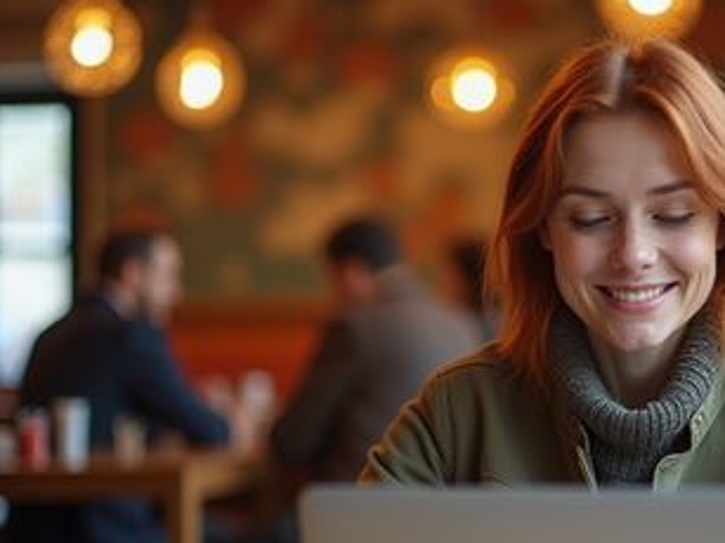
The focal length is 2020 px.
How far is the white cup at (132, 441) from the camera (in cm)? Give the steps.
Edge pixels: (130, 417), (130, 462)
True span: about 11.9 cm
Span in the image = 462 - 417 = 45 px
Depth = focal length * true span / span in the image = 2020 * 11.9 / 45 = 534.2 cm
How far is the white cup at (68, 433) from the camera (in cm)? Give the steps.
Edge pixels: (72, 397), (72, 469)
True span: about 18.3 cm
Span in the image = 469 - 397 = 72 px
Depth = focal length * true span / span in the image = 2020 * 18.3 / 72 = 513.4 cm
